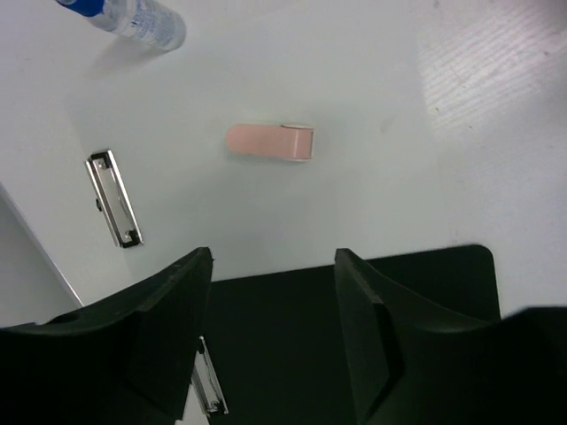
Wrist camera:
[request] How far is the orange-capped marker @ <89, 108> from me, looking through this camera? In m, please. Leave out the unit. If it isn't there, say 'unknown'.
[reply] unknown
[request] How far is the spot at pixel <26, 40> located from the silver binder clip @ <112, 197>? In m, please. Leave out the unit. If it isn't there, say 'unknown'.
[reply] 0.162
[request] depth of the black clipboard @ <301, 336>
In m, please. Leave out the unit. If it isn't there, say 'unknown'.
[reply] 0.331
